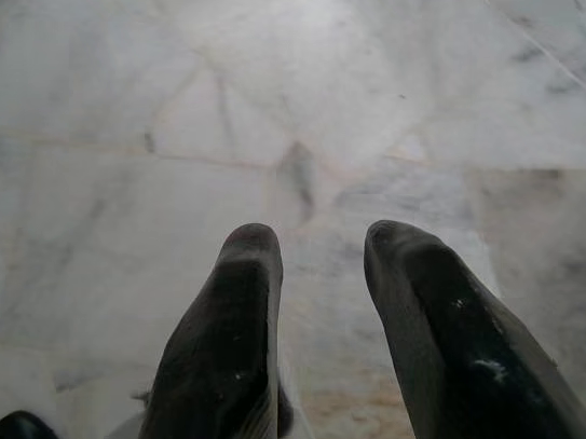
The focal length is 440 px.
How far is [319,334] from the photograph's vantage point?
66.0 centimetres

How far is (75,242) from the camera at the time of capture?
0.669 meters

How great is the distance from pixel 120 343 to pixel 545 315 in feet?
2.108

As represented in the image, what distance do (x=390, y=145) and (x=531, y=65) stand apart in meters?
0.269

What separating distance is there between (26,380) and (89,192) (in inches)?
11.74

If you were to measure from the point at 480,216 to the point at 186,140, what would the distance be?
1.565ft

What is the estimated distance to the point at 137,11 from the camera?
0.733m

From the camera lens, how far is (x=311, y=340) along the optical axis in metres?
0.659

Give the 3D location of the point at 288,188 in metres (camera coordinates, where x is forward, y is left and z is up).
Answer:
(0.679, 0.007, 0.049)

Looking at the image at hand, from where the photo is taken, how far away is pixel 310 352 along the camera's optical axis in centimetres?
65.8

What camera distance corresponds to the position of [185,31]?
714 mm

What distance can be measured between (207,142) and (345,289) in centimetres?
31.5

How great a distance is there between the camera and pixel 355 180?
0.682m

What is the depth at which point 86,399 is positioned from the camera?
64.2 centimetres

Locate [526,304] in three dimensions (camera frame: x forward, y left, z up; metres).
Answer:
(0.670, -0.351, -0.128)

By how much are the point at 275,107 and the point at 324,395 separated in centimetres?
45.0

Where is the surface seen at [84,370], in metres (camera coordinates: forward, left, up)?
(0.646, 0.314, -0.228)

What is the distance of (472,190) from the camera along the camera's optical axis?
2.246 feet
